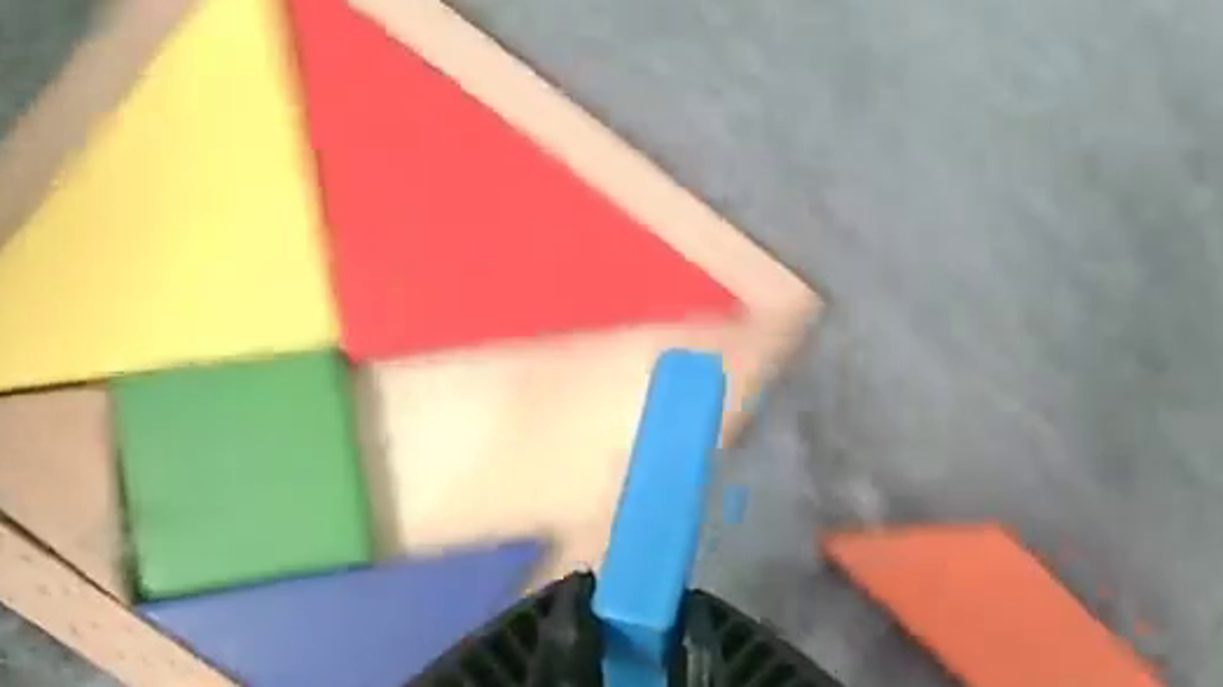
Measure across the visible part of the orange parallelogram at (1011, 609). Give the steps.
Actual span ≈ 2.7 cm
Endpoints: (949, 676), (1048, 570)
Apparent span = √((1048 − 949)² + (676 − 570)²) = 145 px
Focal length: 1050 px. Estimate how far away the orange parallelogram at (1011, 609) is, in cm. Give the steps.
Distance from the camera = focal length × actual span / apparent span = 1050 × 2.7 / 145 = 19.6 cm
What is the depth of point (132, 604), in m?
0.17
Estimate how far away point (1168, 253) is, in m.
0.21
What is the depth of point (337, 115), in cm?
17.9
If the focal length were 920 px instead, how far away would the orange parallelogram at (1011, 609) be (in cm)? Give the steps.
Distance from the camera = focal length × actual span / apparent span = 920 × 2.7 / 145 = 17.1 cm
